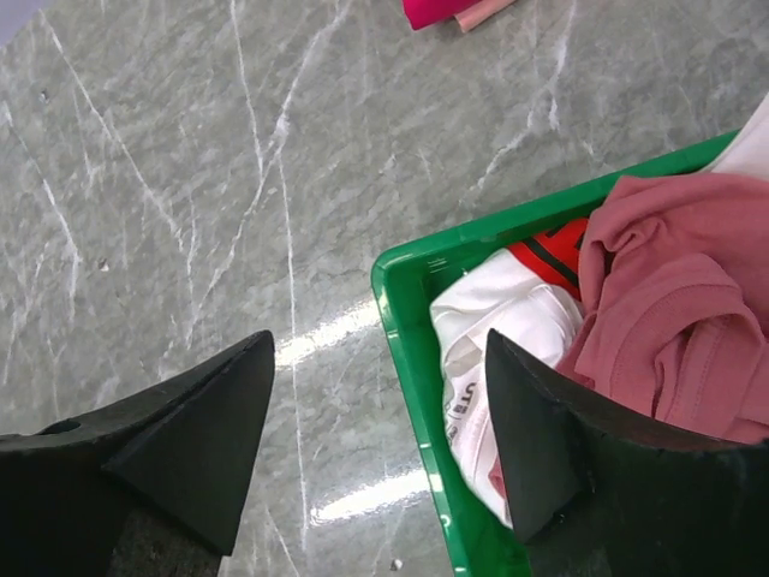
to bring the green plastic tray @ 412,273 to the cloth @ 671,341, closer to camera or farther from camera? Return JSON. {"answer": "closer"}
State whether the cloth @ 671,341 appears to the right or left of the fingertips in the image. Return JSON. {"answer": "right"}
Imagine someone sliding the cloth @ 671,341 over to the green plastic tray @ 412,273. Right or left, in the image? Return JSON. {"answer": "left"}
